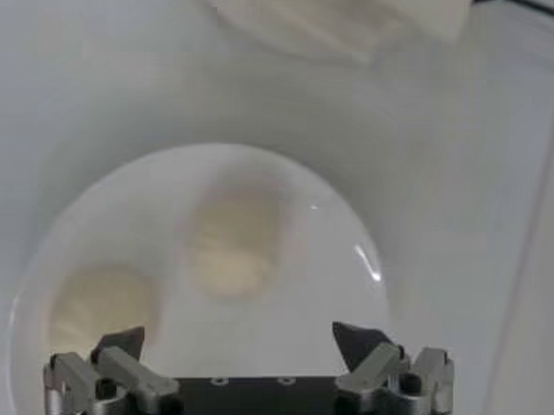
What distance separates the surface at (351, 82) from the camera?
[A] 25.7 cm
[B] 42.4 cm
B
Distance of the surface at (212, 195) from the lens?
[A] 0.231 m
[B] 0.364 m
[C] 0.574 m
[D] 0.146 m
B
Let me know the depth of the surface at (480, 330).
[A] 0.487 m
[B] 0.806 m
A
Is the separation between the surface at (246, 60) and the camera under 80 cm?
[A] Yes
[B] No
A
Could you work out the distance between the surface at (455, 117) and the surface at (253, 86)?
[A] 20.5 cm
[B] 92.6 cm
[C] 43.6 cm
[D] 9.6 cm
A
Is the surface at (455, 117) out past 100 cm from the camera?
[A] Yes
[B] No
B
